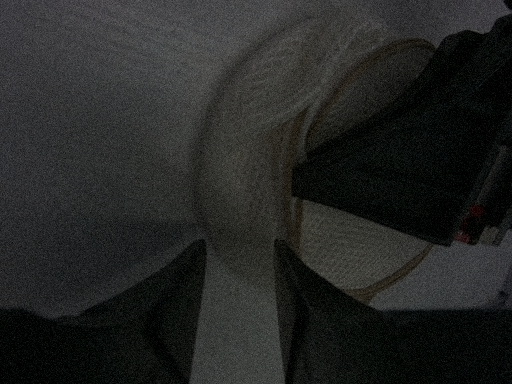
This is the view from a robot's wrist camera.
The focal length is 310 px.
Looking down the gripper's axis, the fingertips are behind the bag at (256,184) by 3 cm.
